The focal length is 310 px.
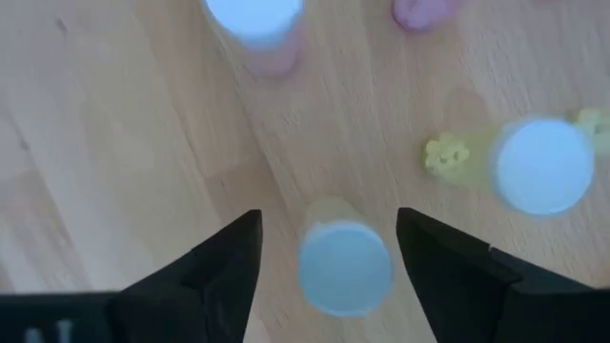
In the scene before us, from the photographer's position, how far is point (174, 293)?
49mm

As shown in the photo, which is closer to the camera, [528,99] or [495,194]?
[495,194]

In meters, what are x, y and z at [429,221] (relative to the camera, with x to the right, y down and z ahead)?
(0.038, 0.015, 0.093)

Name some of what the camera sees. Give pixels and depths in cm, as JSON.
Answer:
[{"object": "small yellowish bottle", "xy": [344, 262], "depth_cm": 8.6}]

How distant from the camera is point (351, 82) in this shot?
0.14 metres

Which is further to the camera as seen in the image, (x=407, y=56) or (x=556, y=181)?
(x=407, y=56)

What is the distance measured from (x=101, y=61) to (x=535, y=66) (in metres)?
0.23

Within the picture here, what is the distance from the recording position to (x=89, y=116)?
0.619 ft

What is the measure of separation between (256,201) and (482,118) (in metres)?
0.13

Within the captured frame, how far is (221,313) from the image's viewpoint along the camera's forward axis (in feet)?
0.21

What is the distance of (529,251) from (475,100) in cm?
7.7

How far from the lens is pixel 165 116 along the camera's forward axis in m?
0.19

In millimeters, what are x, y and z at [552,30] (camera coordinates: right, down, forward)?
(111, -64, 138)

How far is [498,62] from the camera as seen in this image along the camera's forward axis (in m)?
0.14

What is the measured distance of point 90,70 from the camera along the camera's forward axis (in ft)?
0.61

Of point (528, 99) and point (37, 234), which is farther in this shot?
point (37, 234)

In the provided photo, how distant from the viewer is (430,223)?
9.2 centimetres

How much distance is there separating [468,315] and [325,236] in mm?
38
